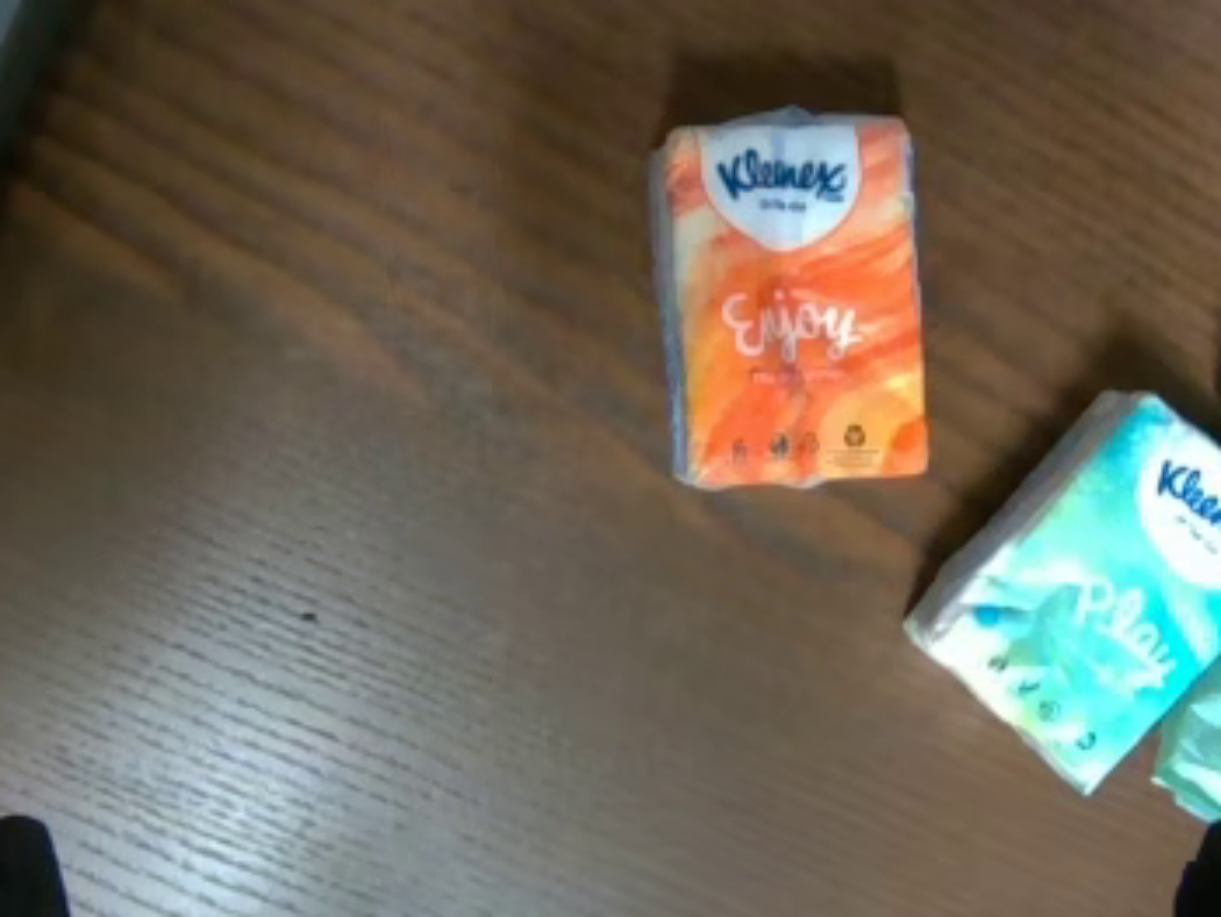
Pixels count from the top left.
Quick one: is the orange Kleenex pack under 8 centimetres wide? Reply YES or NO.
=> YES
